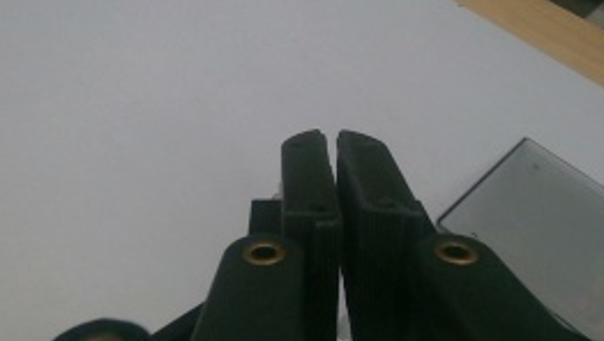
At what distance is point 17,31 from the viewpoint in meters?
0.316

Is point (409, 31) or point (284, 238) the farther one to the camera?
point (409, 31)

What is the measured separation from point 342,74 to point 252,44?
6.4cm

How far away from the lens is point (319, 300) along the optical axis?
0.079 m

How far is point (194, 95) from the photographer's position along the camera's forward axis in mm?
300

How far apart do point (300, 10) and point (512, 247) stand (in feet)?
0.698

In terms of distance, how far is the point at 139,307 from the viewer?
222 millimetres

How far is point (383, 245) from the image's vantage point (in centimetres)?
7.8

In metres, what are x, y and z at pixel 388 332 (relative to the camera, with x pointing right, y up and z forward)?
(0.014, -0.026, 0.082)

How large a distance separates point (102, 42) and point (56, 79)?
0.041 meters

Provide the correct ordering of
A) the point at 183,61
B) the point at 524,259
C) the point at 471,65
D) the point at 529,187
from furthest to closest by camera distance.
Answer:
the point at 471,65 → the point at 183,61 → the point at 529,187 → the point at 524,259

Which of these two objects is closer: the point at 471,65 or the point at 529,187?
the point at 529,187

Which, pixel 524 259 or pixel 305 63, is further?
pixel 305 63

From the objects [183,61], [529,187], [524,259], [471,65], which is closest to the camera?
[524,259]

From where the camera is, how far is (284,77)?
318mm

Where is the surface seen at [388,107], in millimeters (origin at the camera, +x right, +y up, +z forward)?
(53, 40, 312)

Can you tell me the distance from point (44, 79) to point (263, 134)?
139 millimetres

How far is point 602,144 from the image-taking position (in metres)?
0.313

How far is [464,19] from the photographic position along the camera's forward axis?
0.372 meters

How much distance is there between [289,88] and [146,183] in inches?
4.23

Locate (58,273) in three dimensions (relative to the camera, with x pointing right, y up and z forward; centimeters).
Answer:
(-11.1, -4.7, 22.6)

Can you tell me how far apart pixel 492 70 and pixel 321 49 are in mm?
116

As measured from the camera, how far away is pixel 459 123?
12.23 inches
